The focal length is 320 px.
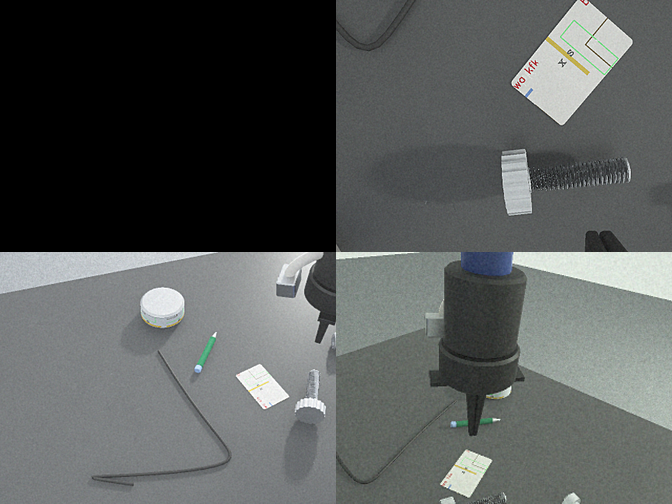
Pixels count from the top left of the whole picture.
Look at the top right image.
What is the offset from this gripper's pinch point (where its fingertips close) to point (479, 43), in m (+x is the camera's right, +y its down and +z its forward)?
(-0.051, -0.104, 0.141)

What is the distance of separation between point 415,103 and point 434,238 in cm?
11.6

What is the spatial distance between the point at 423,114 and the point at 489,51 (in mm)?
73

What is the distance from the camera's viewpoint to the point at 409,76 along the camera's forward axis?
259 millimetres

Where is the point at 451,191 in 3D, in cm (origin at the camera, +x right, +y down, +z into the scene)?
(-4.3, 5.5, 27.1)

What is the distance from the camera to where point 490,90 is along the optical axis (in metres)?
0.26

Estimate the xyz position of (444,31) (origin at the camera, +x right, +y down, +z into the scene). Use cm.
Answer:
(-4.6, -7.3, 25.2)

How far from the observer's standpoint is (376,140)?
268 mm

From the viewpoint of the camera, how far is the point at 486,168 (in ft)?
0.87

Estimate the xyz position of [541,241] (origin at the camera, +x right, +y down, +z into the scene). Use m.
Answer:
(0.032, 0.098, 0.272)

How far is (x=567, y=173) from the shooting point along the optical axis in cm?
23.2

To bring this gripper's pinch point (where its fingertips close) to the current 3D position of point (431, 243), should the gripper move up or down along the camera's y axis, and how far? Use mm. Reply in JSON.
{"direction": "down", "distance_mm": 60}

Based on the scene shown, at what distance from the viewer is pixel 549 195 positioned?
0.871 feet

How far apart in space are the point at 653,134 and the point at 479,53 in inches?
6.03

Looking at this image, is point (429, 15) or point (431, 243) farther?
point (431, 243)

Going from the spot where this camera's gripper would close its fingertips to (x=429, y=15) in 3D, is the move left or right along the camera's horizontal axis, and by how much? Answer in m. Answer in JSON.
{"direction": "left", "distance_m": 0.090}

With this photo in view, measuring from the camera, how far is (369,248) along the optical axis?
0.28 m

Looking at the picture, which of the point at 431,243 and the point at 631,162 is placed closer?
the point at 631,162

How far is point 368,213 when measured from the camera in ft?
0.91

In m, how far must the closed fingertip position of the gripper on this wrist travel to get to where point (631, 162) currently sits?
0.16

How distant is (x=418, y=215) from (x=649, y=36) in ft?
0.77

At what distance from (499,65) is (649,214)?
0.573 ft

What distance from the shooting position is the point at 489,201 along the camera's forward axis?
270 mm

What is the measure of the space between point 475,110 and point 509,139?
36 millimetres
